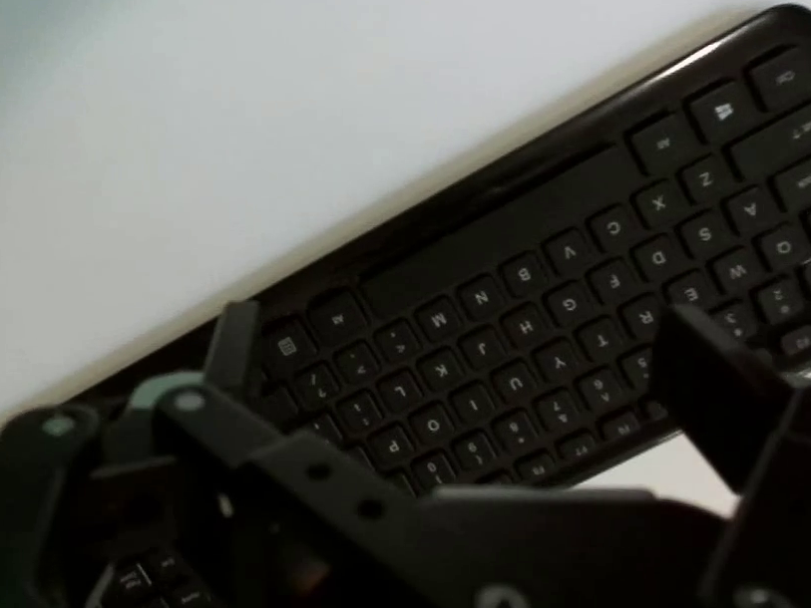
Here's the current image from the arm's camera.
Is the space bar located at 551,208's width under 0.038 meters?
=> Yes.
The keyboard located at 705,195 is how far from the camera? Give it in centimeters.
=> 27.5 centimeters.
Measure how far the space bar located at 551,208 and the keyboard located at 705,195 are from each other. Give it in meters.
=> 0.057 meters.
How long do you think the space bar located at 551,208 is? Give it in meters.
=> 0.113 meters.
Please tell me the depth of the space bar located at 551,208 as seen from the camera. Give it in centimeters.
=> 27.9 centimeters.
